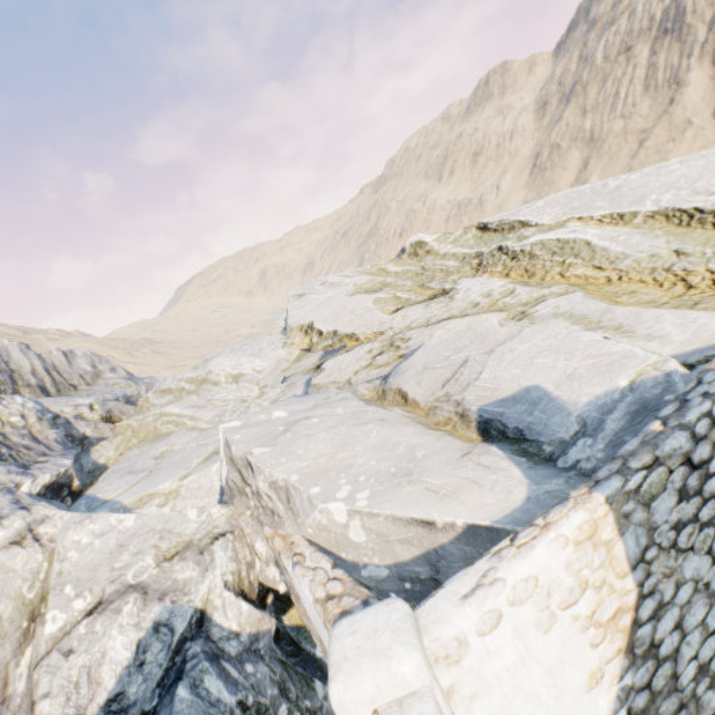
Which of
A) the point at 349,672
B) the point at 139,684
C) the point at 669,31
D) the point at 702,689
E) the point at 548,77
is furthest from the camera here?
the point at 548,77

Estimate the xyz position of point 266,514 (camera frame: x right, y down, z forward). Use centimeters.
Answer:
(-136, 232, 661)

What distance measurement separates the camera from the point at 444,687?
3446mm

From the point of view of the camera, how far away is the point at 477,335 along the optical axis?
784 cm

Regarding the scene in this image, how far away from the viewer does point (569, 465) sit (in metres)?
5.74

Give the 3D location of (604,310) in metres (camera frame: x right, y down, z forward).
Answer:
(4.85, -0.96, 8.62)

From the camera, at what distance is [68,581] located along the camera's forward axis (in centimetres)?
630

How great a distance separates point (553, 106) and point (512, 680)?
252 ft

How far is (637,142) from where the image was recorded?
40665 millimetres

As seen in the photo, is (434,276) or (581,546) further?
(434,276)

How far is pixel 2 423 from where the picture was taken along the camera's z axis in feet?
44.3

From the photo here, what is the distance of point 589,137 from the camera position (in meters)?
48.4

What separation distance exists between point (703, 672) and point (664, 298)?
278 inches

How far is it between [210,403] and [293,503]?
8.40 meters

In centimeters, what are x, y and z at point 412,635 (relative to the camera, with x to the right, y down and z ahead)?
(40, 203, 335)

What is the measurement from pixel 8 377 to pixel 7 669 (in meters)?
17.8

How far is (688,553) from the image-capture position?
4.64 m

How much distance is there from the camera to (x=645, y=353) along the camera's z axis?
235 inches

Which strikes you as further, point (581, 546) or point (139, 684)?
point (139, 684)

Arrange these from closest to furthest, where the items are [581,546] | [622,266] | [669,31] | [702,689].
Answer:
1. [581,546]
2. [702,689]
3. [622,266]
4. [669,31]

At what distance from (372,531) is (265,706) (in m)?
2.32

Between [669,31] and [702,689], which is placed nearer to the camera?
[702,689]

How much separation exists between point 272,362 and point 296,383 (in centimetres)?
242
